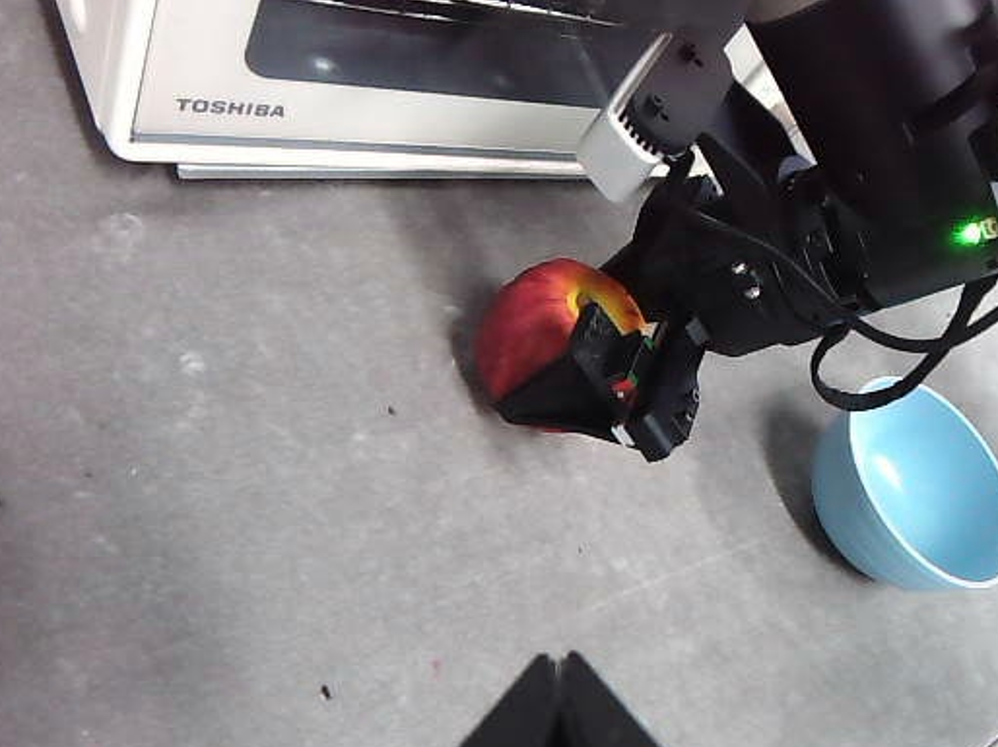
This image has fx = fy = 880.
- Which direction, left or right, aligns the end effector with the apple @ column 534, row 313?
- left
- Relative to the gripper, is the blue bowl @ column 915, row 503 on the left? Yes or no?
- no
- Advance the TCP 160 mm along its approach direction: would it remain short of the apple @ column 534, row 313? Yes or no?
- yes
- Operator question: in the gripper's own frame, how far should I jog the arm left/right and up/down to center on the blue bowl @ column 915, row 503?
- right by 8.1 in, down by 5.2 in
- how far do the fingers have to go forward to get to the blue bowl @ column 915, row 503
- around 14.7 in
